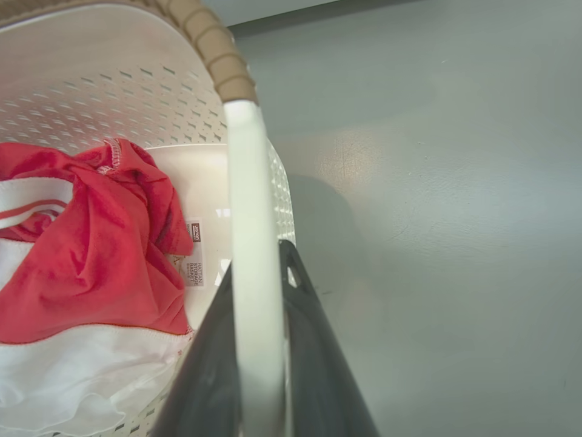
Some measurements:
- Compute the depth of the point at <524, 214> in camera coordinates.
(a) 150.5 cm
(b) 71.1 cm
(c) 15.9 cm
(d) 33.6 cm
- (d) 33.6 cm
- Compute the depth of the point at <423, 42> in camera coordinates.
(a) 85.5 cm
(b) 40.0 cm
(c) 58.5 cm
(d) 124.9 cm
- (b) 40.0 cm
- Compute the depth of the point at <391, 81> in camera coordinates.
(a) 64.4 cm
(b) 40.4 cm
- (b) 40.4 cm
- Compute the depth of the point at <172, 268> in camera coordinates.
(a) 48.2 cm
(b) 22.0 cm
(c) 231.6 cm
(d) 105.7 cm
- (b) 22.0 cm
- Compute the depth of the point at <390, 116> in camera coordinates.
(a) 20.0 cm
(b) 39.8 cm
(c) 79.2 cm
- (b) 39.8 cm
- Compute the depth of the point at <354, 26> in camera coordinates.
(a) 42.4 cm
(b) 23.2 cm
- (a) 42.4 cm
